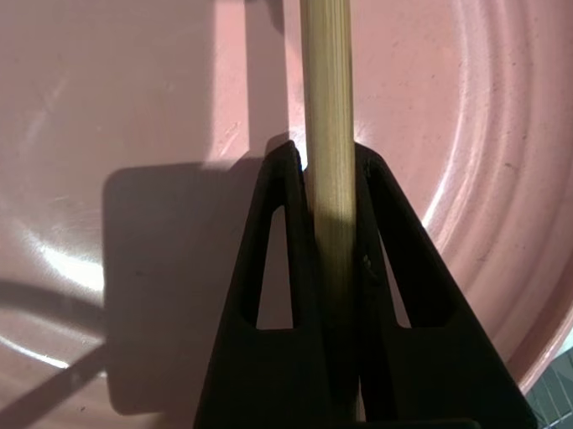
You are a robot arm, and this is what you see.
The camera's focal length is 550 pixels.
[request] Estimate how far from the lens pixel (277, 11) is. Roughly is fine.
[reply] The depth is 13 cm.
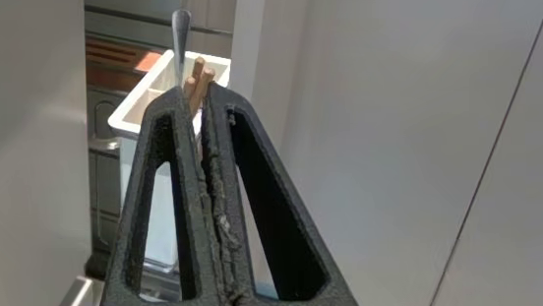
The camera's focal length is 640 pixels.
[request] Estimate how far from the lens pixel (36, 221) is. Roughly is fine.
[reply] The depth is 47 cm.
